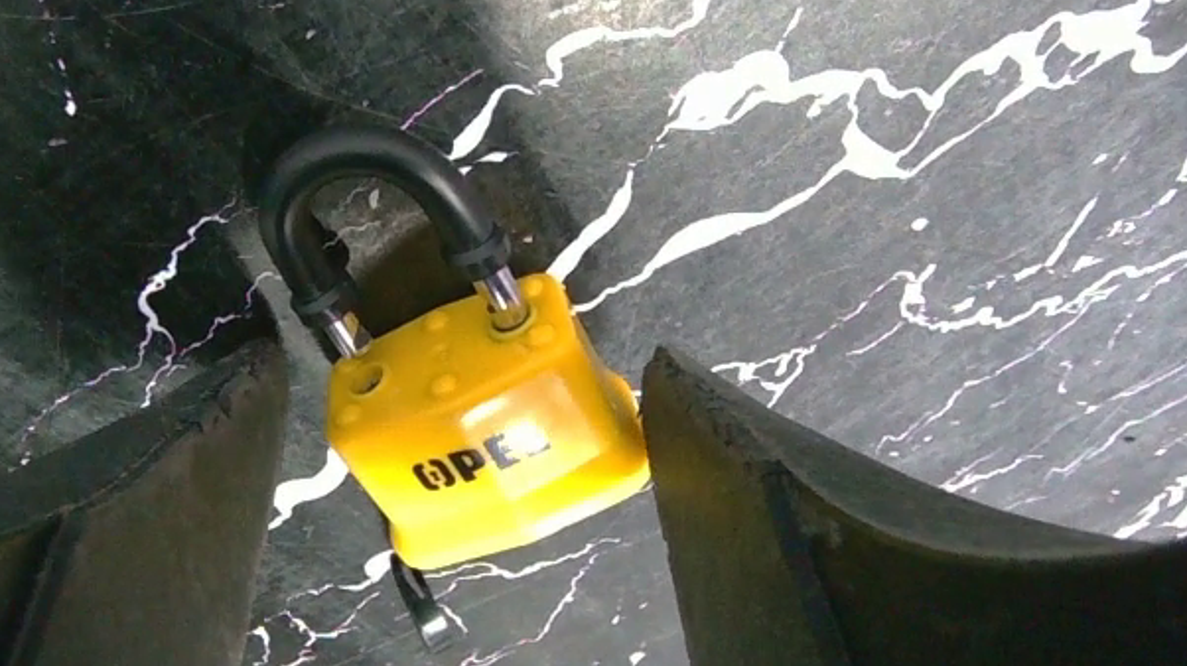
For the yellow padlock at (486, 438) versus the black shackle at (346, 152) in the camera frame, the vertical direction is down.
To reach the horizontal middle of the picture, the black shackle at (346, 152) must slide right.
